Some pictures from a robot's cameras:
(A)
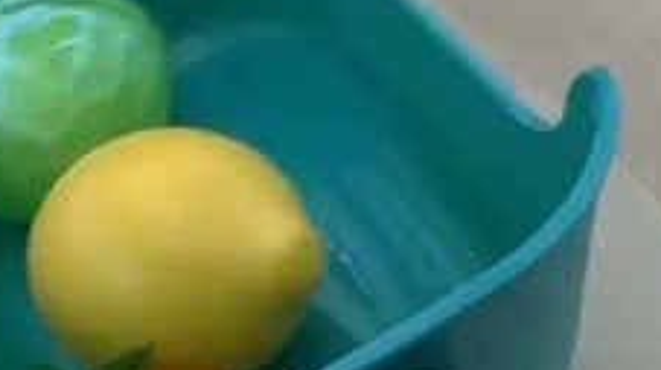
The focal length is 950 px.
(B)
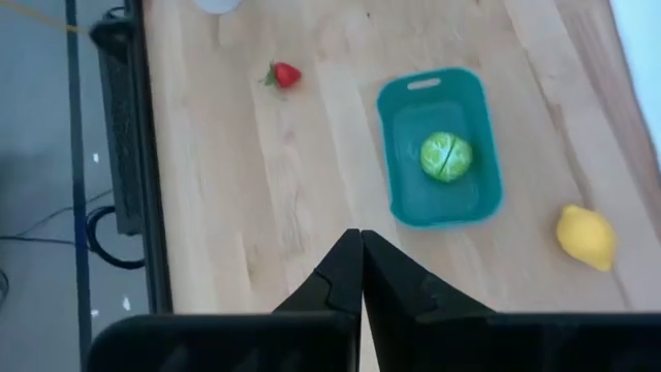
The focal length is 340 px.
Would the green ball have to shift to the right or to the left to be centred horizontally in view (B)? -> left
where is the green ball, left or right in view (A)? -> left
